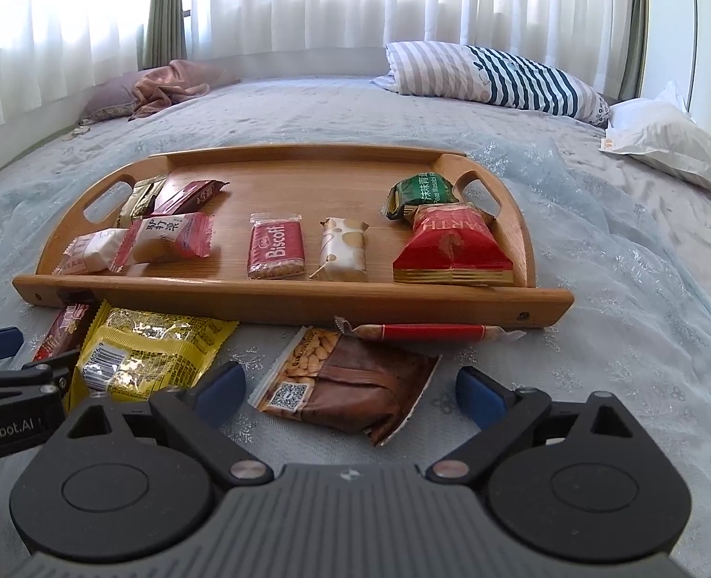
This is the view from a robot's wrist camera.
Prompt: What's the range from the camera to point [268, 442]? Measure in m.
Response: Roughly 0.125 metres from the viewpoint.

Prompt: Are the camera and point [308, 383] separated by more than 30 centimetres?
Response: No

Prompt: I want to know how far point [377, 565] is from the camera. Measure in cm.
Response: It's 3.6 centimetres away.

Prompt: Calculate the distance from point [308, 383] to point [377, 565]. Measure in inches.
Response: roughly 4.3 inches

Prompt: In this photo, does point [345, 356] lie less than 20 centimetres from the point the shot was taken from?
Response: Yes

